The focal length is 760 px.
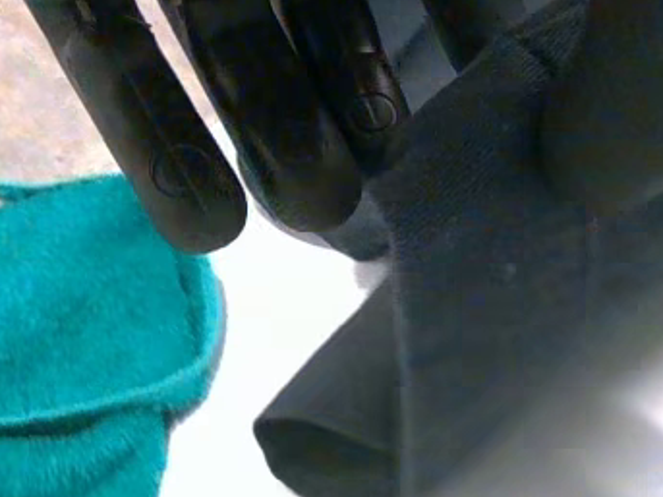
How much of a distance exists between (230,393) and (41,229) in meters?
0.104

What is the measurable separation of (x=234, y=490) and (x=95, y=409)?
5.9 centimetres

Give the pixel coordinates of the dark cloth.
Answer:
(439, 329)

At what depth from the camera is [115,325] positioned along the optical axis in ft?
0.983

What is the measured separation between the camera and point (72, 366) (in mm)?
286

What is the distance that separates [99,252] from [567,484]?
21.1 cm

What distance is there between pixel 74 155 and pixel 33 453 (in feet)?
1.293

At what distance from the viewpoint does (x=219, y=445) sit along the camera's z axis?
0.273 m

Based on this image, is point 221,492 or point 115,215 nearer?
point 221,492

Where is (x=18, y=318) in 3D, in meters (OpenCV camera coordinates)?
(-0.115, 0.026, 0.293)

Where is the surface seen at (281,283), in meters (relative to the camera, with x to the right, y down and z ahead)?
(-0.021, 0.015, 0.339)

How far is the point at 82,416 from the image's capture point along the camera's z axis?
0.893 ft

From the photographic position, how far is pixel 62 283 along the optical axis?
0.304 m

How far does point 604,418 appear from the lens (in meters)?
0.185

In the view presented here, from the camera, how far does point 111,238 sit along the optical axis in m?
0.322

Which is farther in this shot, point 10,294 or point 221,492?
point 10,294

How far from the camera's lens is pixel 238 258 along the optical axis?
0.384 meters
